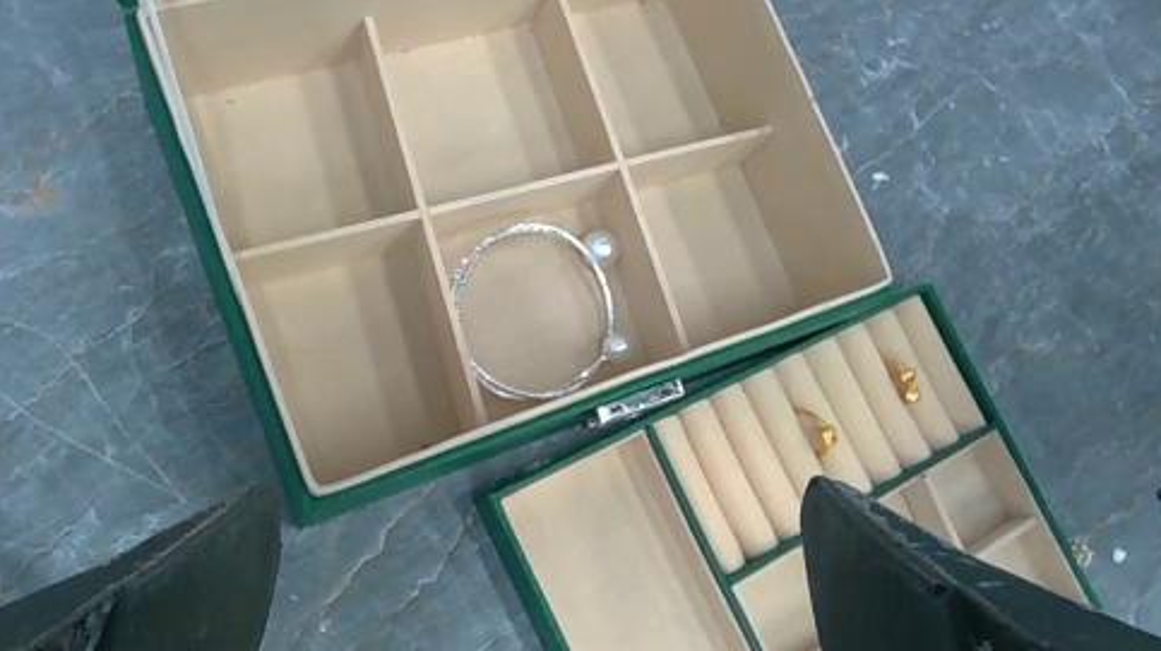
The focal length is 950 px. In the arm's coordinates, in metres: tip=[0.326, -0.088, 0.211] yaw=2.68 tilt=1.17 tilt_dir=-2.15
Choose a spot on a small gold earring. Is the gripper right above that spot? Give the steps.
Small gold earring: pixel (825, 428)
Going straight down, the gripper lands at: (405, 586)
Offset right in the picture ≈ 0.158 m
Offset up in the picture ≈ 0.060 m
Picture right, in the arm's axes = (cos(yaw), sin(yaw)) = (cos(2.68), sin(2.68)) = (-0.895, 0.445)
Picture up, in the arm's axes = (-sin(yaw), cos(yaw)) = (-0.445, -0.895)
Move = offset right × picture right + offset up × picture up = 0.158 × (-0.895, 0.445) + 0.060 × (-0.445, -0.895) = (-0.168, 0.017) m
Goal = tip + move = (0.326, -0.088) + (-0.168, 0.017) = (0.158, -0.071) m
Distance to move = √((-0.168)² + 0.017²) = 0.169 m
Lined up (within 0.02 m)? 0.169 ≥ 0.02, so no
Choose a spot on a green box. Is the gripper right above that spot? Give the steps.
Green box: pixel (563, 599)
Going straight down, the gripper lands at: (405, 586)
Offset right in the picture ≈ 0.057 m
Offset up in the picture ≈ -0.004 m
Picture right, in the arm's axes = (cos(yaw), sin(yaw)) = (cos(2.68), sin(2.68)) = (-0.895, 0.445)
Picture up, in the arm's axes = (-sin(yaw), cos(yaw)) = (-0.445, -0.895)
Move = offset right × picture right + offset up × picture up = 0.057 × (-0.895, 0.445) + (-0.004) × (-0.445, -0.895) = (-0.049, 0.029) m
Goal = tip + move = (0.326, -0.088) + (-0.049, 0.029) = (0.277, -0.059) m
Distance to move = √((-0.049)² + 0.029²) = 0.057 m
Lined up (within 0.02 m)? 0.057 ≥ 0.02, so no
